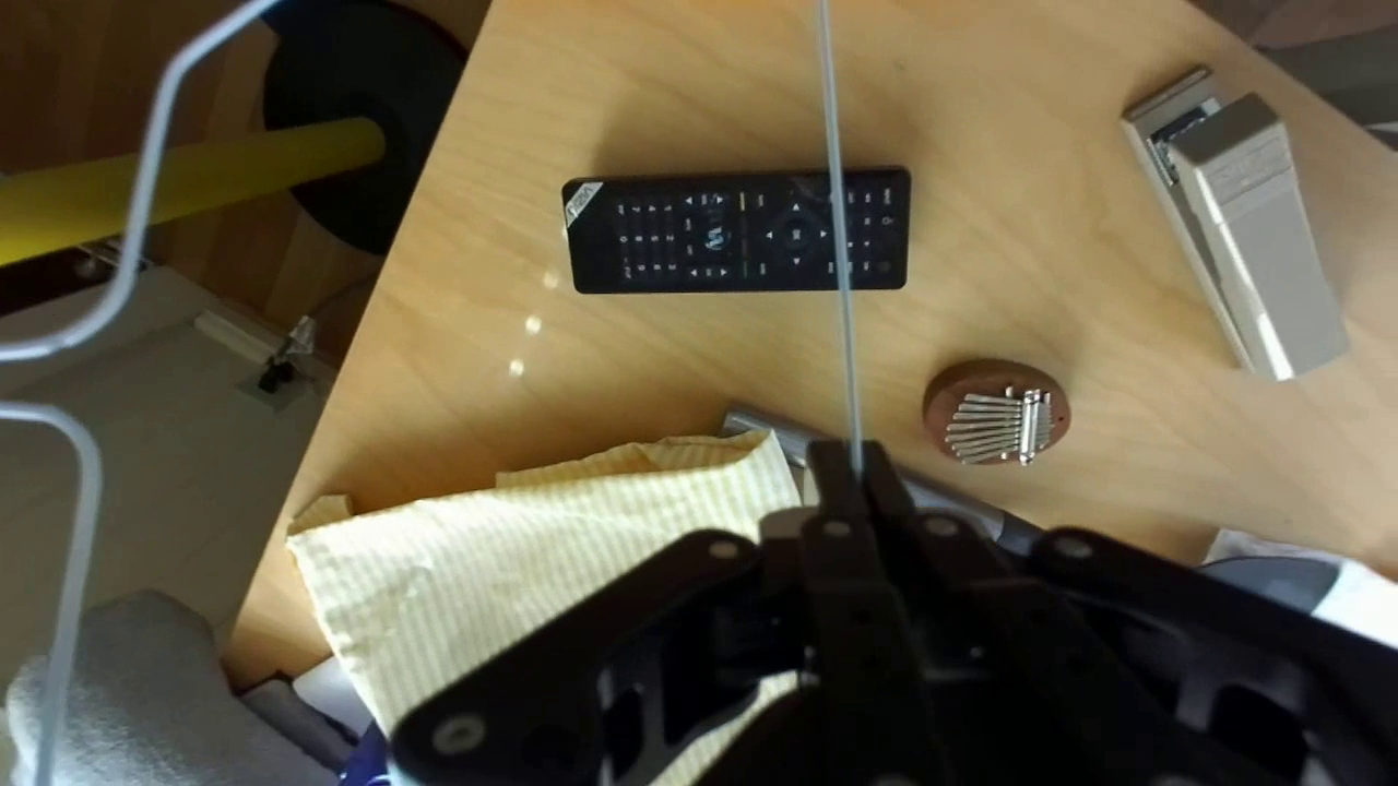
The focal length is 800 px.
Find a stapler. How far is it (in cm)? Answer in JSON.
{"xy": [1255, 217], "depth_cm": 31.1}
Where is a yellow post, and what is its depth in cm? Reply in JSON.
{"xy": [217, 181], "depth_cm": 87.0}
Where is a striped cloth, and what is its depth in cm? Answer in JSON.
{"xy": [523, 557], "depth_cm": 48.1}
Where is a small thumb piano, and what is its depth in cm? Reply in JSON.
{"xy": [996, 408], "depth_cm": 40.0}
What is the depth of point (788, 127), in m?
0.378
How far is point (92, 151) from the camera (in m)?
1.343
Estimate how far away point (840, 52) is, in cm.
36.1
